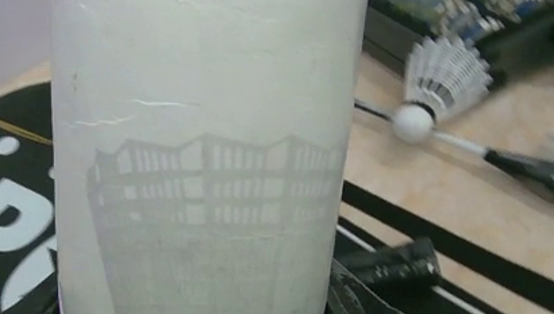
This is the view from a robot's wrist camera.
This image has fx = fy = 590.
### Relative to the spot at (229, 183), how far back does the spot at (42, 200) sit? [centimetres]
37.5

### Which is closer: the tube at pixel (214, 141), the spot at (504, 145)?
tube at pixel (214, 141)

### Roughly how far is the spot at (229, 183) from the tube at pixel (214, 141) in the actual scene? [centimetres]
0.7

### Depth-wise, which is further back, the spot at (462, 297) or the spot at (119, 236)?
spot at (462, 297)

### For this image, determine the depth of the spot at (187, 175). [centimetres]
8.3

